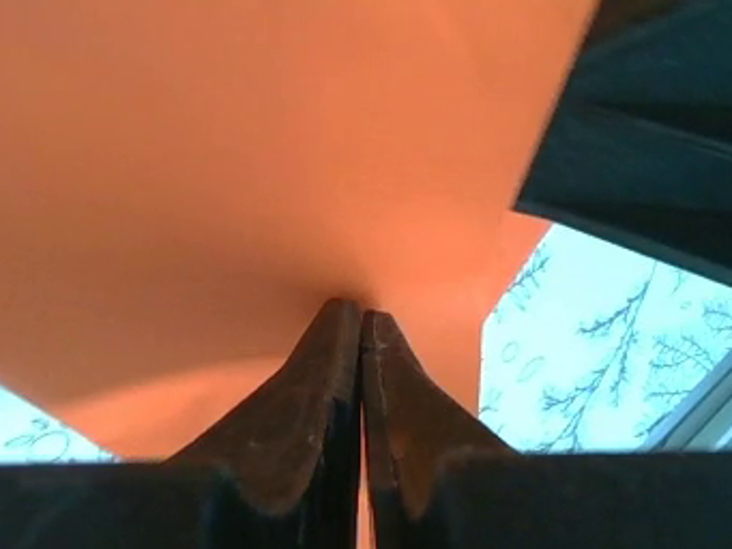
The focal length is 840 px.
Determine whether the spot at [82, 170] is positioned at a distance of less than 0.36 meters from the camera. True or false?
true

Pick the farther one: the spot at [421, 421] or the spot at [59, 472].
the spot at [421, 421]

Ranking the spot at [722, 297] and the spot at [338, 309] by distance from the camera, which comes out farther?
the spot at [722, 297]

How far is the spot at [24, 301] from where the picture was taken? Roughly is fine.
0.15 meters

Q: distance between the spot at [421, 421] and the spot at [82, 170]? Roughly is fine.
0.08 meters

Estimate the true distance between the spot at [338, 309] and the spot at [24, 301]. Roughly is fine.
0.06 meters

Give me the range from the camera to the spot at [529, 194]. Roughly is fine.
0.15 meters

